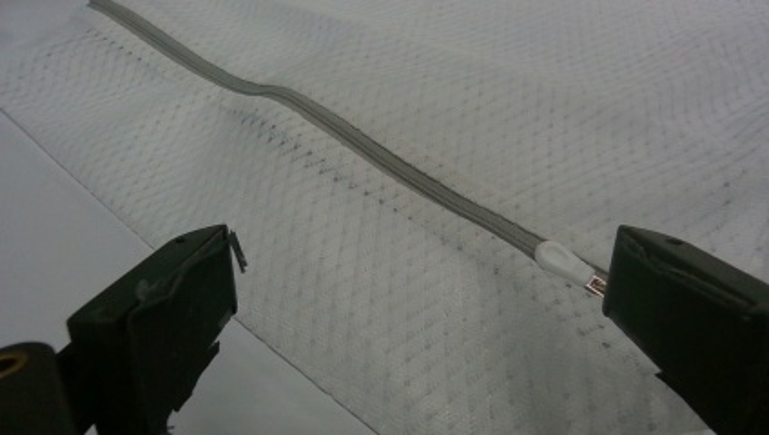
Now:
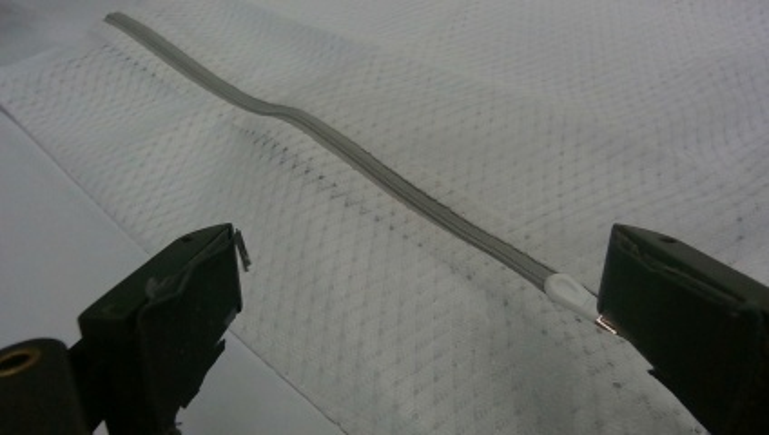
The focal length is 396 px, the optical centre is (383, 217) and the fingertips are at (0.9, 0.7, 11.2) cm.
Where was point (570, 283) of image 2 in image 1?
[560, 250]
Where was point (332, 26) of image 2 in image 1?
[320, 7]
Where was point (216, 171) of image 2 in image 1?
[205, 151]
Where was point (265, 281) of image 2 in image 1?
[255, 257]
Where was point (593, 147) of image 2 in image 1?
[582, 119]
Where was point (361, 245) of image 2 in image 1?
[351, 219]
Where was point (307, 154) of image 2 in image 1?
[296, 131]
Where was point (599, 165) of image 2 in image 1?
[588, 136]
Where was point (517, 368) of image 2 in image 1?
[508, 334]
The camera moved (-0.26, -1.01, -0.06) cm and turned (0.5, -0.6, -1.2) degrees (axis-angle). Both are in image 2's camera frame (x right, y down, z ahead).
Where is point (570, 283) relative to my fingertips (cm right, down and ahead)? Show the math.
Same point in image 1: (560, 250)
Lens distortion: small
Corrected for the turn = (560, 250) rotated by (-0.5, 0.6, 1.2) degrees = (564, 257)
Shift in y = 257 - 283 = -26 px
Pixels from centre = 257 - 217 = 40 px
Depth = (focal length × move down - pixels from centre × move ahead) / shift = (396 × (-1.01) - 40 × (-0.06)) / (-26) = (-399.96 - (-2.4)) / (-26) = -397.56 / (-26) = 15.3 cm
Right of the camera = (x - centre x) × depth / focal length = (570 - 383) × 15.3 / 396 = 7.2 cm
Down from the camera = (y - centre y) × depth / focal length = (283 - 217) × 15.3 / 396 = 2.6 cm
Offset = (right, down, depth) - fingertips = (7.2, 2.6, 15.3) - (0.9, 0.7, 11.2) = (6.3, 1.9, 4.1) cm
Between the fingers? no
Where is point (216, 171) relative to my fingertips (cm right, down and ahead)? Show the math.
Same point in image 1: (205, 151)
Lens distortion: small
Corrected for the turn = (205, 151) rotated by (-0.5, 0.6, 1.2) degrees = (212, 151)
Shift in y = 151 - 171 = -20 px
Pixels from centre = 151 - 217 = -66 px
Depth = (focal length × move down - pixels from centre × move ahead) / shift = (396 × (-1.01) - (-66) × (-0.06)) / (-20) = (-399.96 - 3.96) / (-20) = -403.92 / (-20) = 20.2 cm
Right of the camera = (x - centre x) × depth / focal length = (216 - 383) × 20.2 / 396 = -8.5 cm
Down from the camera = (y - centre y) × depth / focal length = (171 - 217) × 20.2 / 396 = -2.3 cm
Offset = (right, down, depth) - fingertips = (-8.5, -2.3, 20.2) - (0.9, 0.7, 11.2) = (-9.4, -3.0, 9.0) cm
Between the fingers? no
